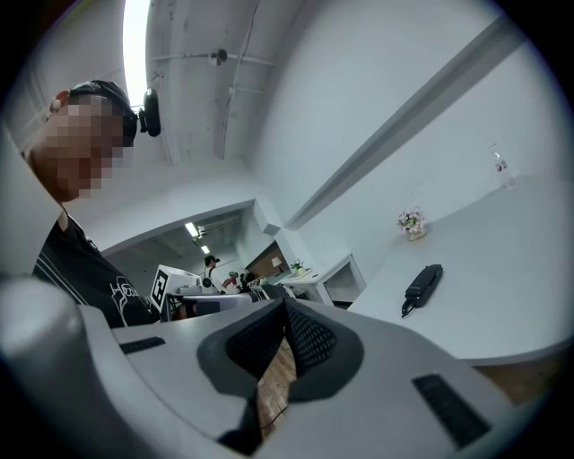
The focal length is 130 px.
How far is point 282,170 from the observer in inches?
60.00

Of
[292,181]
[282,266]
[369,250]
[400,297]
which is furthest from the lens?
[282,266]

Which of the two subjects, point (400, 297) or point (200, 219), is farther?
point (200, 219)

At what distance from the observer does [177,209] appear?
57.80 inches

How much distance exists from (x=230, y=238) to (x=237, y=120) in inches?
173.17

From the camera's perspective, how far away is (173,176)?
62.13 inches

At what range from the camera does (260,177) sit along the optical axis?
197.8 cm

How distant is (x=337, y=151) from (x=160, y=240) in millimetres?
4668

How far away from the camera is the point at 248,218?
3.138 meters

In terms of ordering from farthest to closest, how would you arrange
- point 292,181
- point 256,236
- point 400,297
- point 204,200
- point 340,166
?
point 256,236
point 204,200
point 292,181
point 340,166
point 400,297

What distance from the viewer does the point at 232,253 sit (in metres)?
5.214

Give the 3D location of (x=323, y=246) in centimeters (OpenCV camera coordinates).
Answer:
(43.6, 21.5, 159.6)

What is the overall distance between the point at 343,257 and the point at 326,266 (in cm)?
19.4

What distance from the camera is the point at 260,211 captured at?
77.36 inches

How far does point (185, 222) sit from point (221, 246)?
12.655 ft

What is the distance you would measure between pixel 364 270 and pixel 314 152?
1.210 m

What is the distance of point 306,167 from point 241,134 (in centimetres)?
134.7

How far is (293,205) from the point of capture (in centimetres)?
157.4

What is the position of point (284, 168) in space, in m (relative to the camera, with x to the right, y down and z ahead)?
(-0.027, -0.691, 1.476)

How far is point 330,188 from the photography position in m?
1.248

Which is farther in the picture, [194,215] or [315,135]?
[194,215]

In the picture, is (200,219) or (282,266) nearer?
(200,219)

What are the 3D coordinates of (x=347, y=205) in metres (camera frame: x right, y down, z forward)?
(0.549, -0.214, 1.164)
